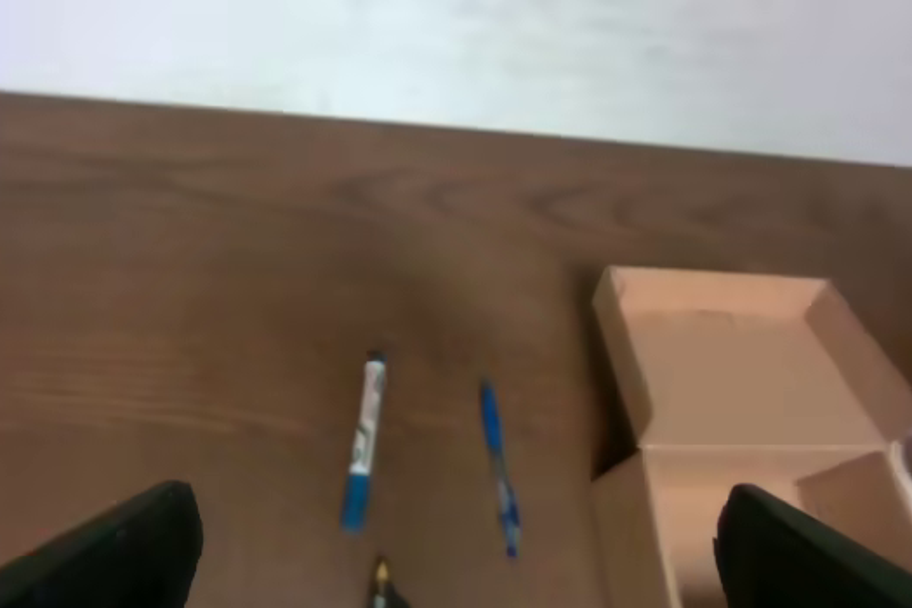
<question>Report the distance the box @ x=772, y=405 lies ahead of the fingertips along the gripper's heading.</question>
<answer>26.7 cm</answer>
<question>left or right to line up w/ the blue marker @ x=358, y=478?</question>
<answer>Left</answer>
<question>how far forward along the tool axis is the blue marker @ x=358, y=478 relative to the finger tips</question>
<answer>25.8 cm</answer>
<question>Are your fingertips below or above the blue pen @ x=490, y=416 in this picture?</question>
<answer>Below</answer>
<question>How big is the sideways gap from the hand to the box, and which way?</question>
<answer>Right by 23.2 cm</answer>
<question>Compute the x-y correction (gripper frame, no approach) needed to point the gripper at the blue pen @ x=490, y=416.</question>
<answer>Right by 3.1 cm, then down by 21.5 cm</answer>
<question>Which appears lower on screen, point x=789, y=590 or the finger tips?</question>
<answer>Point x=789, y=590</answer>
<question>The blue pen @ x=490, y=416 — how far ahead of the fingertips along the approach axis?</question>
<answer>31.9 cm</answer>
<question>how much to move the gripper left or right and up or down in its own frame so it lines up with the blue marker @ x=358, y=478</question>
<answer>Left by 7.2 cm, then down by 22.9 cm</answer>
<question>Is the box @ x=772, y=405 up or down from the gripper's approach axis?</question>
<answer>Down</answer>
